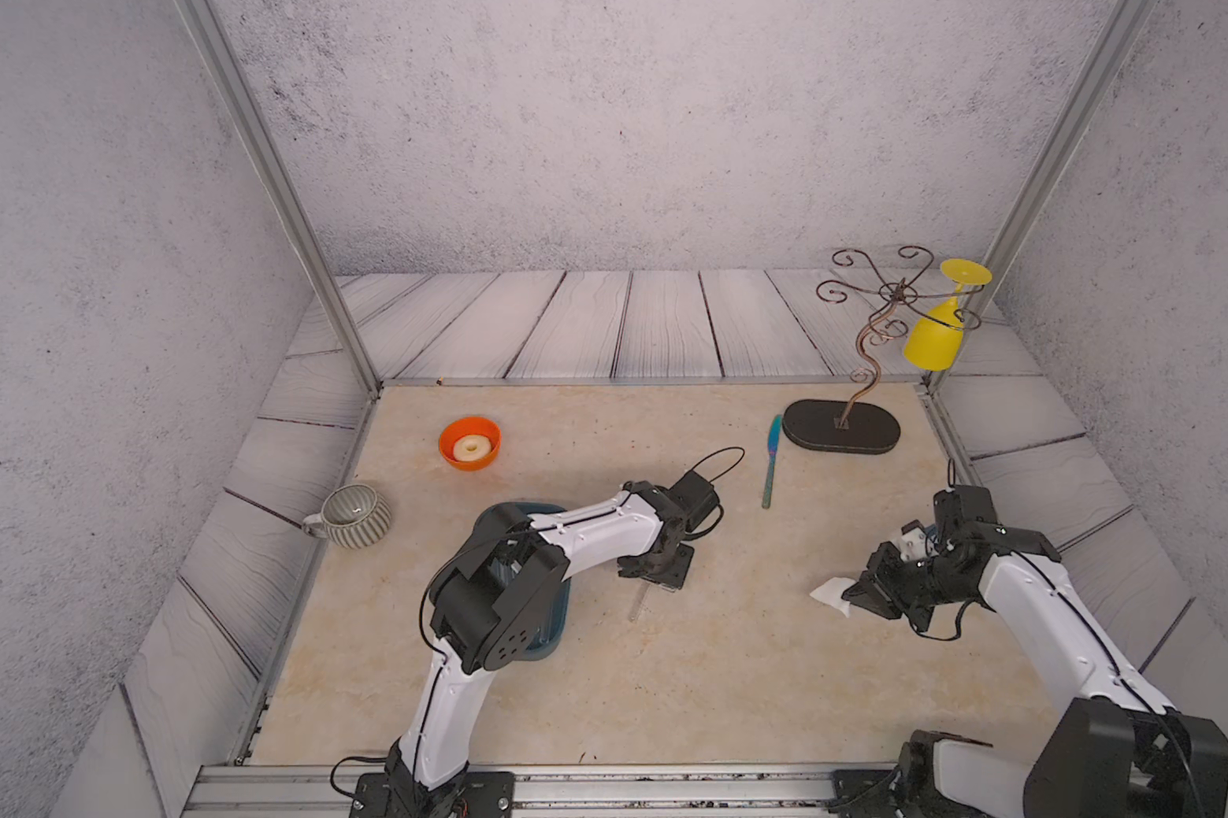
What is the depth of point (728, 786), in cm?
76.0
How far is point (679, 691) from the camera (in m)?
0.84
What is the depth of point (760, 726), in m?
0.81
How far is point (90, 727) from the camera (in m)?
0.61
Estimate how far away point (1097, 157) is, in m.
0.84
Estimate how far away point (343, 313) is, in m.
1.12
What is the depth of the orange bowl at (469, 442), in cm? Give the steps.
Opposite edges: (441, 428), (497, 456)
Physical size ≈ 11.6 cm
Size in pixels = √((497 - 441)² + (456 - 428)²) = 63 px
Focal length ≈ 590 px
Distance from the camera = focal length × physical size / size in pixels = 590 × 11.6 / 63 = 108.6 cm
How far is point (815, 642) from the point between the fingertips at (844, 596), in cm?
10.4
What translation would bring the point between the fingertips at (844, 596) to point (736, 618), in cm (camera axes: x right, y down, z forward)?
-13.4, 5.7, 8.0
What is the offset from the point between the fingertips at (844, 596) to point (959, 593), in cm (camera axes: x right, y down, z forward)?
7.3, -4.8, -15.3
